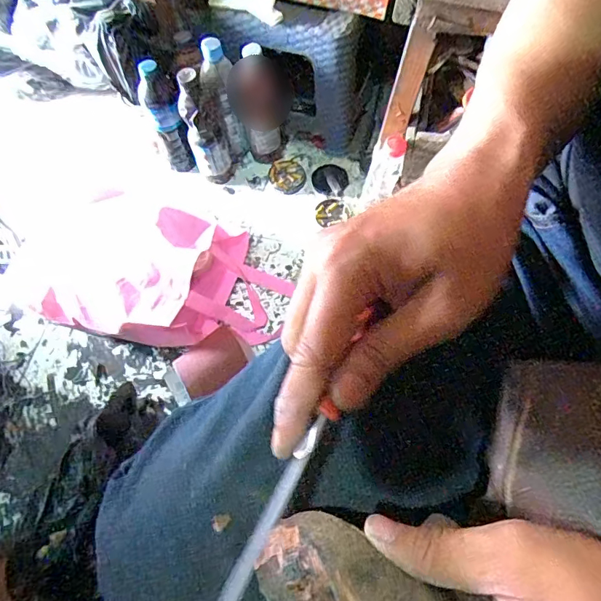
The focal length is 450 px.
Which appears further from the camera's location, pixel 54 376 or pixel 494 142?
pixel 54 376

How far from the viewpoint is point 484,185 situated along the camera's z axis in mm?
200

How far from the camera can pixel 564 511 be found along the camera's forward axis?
22.2 centimetres

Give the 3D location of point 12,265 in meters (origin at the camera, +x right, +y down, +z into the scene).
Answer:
(-0.517, -0.063, 0.808)

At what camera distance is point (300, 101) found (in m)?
0.82

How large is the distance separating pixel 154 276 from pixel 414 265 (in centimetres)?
54.0

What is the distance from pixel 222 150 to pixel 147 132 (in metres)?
0.16

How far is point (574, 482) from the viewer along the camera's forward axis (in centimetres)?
22.5

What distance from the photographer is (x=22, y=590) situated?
1.721 feet

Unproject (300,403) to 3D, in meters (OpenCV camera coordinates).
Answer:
(0.000, 0.044, 0.192)

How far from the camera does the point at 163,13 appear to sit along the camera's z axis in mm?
706

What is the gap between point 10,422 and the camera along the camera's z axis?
0.70 meters

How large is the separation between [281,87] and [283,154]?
0.484 feet

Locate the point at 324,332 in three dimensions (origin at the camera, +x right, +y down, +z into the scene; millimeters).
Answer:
(10, 14, 188)

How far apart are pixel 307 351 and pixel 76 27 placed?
79.0 centimetres

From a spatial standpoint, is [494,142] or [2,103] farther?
[2,103]

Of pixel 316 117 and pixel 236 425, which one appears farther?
pixel 316 117

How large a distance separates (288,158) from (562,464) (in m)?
0.76

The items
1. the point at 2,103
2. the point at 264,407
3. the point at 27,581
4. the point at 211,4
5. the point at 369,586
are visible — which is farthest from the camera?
the point at 2,103

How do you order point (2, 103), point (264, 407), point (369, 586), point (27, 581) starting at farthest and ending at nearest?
point (2, 103), point (27, 581), point (264, 407), point (369, 586)

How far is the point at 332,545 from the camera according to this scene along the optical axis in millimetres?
188

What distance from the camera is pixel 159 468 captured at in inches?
9.67

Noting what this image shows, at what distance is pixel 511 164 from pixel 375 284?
0.09 metres
